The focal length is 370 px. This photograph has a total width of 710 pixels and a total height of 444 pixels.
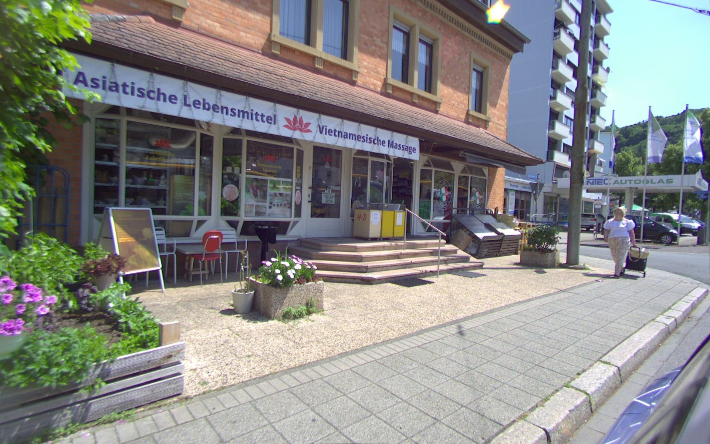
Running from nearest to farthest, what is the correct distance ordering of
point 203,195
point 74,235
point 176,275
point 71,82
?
point 71,82, point 74,235, point 176,275, point 203,195

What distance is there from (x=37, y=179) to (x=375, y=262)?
544 cm

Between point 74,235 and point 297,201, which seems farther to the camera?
point 297,201

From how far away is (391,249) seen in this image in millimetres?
8018

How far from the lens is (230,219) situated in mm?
7027

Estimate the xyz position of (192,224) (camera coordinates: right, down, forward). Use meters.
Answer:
(-2.80, 0.11, 6.51)

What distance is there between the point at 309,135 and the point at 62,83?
378cm

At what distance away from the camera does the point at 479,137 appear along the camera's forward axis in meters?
10.6

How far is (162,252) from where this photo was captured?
19.7 ft

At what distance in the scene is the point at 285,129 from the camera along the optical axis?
6.14 meters

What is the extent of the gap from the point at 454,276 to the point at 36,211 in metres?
6.99

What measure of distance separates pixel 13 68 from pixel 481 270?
27.4 feet

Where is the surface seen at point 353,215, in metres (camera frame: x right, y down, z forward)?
(0.09, -0.04, 8.92)

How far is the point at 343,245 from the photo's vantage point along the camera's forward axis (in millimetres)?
7505

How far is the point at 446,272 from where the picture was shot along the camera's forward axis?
8018mm

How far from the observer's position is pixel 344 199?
9017mm

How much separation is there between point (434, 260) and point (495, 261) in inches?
118

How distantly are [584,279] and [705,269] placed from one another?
6.20 meters

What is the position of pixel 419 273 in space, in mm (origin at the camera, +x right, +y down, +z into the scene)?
(1386, 1074, 7398)

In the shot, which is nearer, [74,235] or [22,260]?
[22,260]

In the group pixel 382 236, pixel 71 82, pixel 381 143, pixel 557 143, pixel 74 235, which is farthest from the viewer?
pixel 557 143

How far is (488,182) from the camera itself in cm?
1337

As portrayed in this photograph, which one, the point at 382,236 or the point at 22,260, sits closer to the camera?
the point at 22,260
